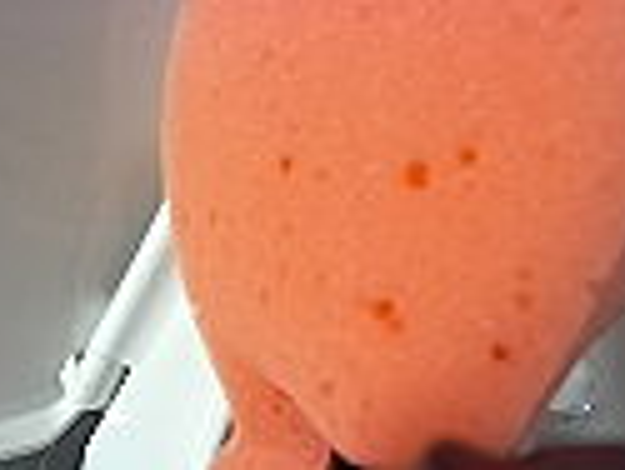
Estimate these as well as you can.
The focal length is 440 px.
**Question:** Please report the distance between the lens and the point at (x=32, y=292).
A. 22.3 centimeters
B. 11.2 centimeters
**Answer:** A

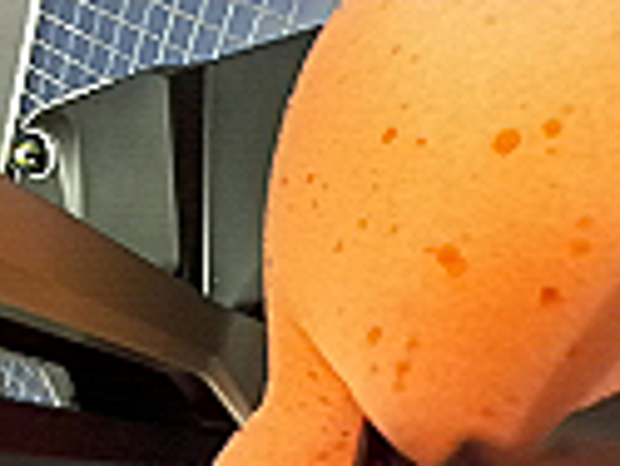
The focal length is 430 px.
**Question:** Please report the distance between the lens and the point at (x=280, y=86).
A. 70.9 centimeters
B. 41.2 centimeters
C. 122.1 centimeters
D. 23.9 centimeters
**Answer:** B

